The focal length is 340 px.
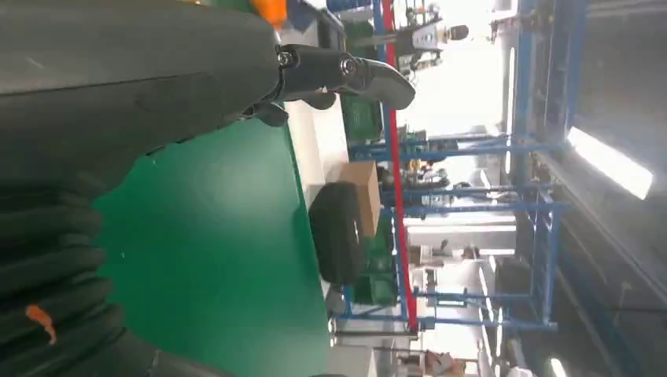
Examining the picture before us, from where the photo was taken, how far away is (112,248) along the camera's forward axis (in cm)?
33.4

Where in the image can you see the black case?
(337,232)

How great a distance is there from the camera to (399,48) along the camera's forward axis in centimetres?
314.6
